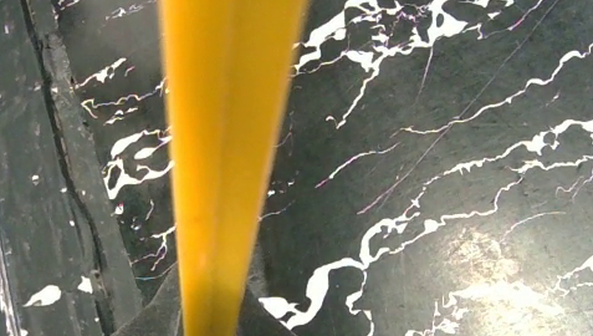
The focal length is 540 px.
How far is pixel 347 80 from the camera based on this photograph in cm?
34.6

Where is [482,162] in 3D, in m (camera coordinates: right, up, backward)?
(0.099, 0.003, -0.312)

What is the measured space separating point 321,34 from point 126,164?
158 mm

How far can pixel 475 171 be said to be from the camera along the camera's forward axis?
311 millimetres

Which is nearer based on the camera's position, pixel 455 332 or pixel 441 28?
pixel 455 332

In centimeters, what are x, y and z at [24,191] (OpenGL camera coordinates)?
(-20.4, -1.7, -37.8)

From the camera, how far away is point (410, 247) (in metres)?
0.305

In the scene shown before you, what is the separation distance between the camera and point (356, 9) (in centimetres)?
36.1

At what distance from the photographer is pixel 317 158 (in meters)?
0.334

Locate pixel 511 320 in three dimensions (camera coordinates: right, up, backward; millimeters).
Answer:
(105, -76, -284)

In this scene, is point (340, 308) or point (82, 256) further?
point (82, 256)

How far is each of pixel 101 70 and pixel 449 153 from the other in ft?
0.831

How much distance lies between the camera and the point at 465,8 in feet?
1.127

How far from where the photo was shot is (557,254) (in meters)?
0.289

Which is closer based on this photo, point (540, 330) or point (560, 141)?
point (540, 330)

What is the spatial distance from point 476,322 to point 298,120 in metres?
0.153

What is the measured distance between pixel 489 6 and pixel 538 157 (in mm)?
96

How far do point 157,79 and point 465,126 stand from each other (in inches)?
8.13

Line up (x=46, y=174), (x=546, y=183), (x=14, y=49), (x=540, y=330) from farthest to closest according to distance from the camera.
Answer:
(x=14, y=49) → (x=46, y=174) → (x=546, y=183) → (x=540, y=330)

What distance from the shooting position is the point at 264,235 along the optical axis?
32.6 centimetres

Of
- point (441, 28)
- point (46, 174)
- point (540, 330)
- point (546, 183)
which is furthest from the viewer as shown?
point (46, 174)

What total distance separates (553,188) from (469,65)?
0.084 metres

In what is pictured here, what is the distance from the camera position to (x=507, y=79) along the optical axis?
12.75 inches
